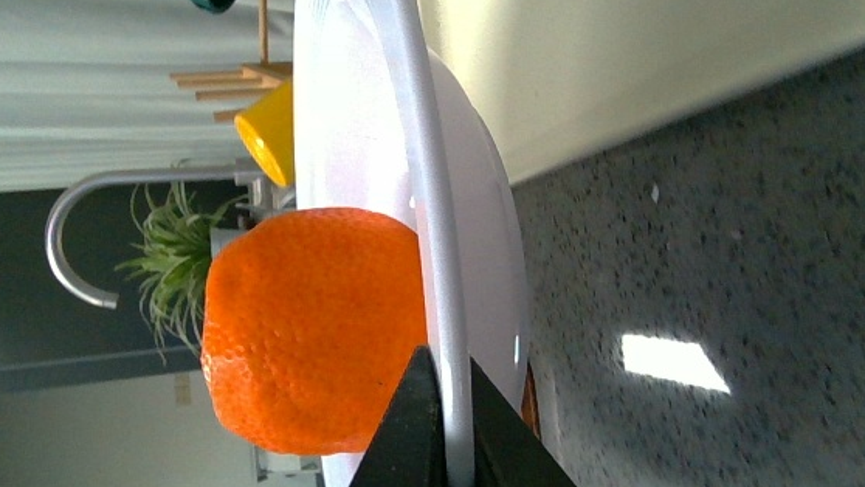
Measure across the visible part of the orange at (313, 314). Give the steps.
Physical size ≈ 6.2 cm
Edge pixels: (313, 210), (313, 453)
Apparent size = 453 − 210 = 243 px
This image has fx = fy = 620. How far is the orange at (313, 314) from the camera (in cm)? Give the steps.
Depth = focal length × physical size ÷ apparent size = 620 × 6.2 ÷ 243 = 15.8 cm
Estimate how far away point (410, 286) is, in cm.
15.2
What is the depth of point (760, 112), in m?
0.153
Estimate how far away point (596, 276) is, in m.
0.231
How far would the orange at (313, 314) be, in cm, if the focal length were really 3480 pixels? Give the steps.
Depth = focal length × physical size ÷ apparent size = 3480 × 6.2 ÷ 243 = 88.8 cm
